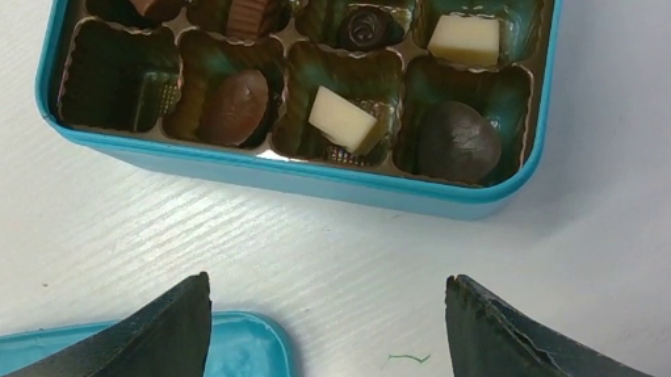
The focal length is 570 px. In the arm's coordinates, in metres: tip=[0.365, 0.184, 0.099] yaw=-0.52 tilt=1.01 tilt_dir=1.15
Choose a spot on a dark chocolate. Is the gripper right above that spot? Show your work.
Dark chocolate: at (460, 141)
Going straight down, the gripper lands at: (361, 288)
Offset right in the image ~ 0.041 m
Offset up in the image ~ 0.056 m
Image right, in the arm's axes = (cos(yaw), sin(yaw)) = (cos(-0.52), sin(-0.52)) = (0.868, -0.497)
Image up, in the arm's axes = (-sin(yaw), cos(yaw)) = (0.497, 0.868)
Move = offset right * image right + offset up * image up = 0.041 * (0.868, -0.497) + 0.056 * (0.497, 0.868) = (0.063, 0.028) m
New position = tip + move = (0.365, 0.184) + (0.063, 0.028) = (0.428, 0.212) m
Distance to move = sqrt(0.063**2 + 0.028**2) = 0.069 m
Lined up (within 0.02 m)? 0.069 >= 0.02, so no
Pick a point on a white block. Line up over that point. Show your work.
White block: at (464, 42)
Going straight down, the gripper lands at: (361, 288)
Offset right in the image ~ 0.042 m
Offset up in the image ~ 0.091 m
Image right, in the arm's axes = (cos(yaw), sin(yaw)) = (cos(-0.52), sin(-0.52)) = (0.868, -0.497)
Image up, in the arm's axes = (-sin(yaw), cos(yaw)) = (0.497, 0.868)
Move = offset right * image right + offset up * image up = 0.042 * (0.868, -0.497) + 0.091 * (0.497, 0.868) = (0.082, 0.058) m
New position = tip + move = (0.365, 0.184) + (0.082, 0.058) = (0.447, 0.242) m
Distance to move = sqrt(0.082**2 + 0.058**2) = 0.100 m
Lined up to begin with (within 0.02 m)? 0.100 >= 0.02, so no
